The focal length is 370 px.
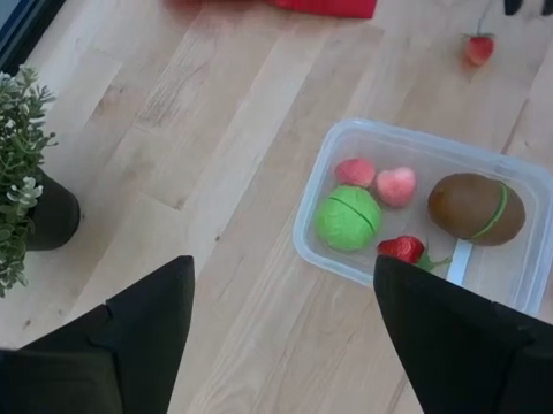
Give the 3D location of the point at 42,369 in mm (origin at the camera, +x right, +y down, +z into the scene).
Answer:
(-27, 19, 40)

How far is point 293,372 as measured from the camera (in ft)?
1.010

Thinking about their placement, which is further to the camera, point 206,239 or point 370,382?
point 206,239

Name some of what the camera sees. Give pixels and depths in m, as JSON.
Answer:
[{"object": "strawberry", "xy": [402, 248], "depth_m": 0.295}]

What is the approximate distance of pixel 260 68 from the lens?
0.376 meters

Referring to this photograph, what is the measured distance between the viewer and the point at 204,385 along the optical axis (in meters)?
0.310

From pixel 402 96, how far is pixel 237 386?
0.299 metres

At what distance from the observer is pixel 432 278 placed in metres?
0.089

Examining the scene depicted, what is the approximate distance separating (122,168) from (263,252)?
0.165 meters

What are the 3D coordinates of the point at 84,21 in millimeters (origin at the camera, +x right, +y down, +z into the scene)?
(-218, -212, 409)

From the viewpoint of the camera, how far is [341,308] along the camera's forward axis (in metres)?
0.316

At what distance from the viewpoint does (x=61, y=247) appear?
1.146 feet

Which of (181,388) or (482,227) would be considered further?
(181,388)

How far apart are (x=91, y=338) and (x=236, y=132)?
12.48 inches

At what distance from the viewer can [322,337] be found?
312 millimetres

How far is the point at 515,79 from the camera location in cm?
35.0

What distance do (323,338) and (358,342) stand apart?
2.9cm

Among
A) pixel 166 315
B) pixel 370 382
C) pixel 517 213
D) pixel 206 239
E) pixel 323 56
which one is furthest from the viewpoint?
pixel 323 56
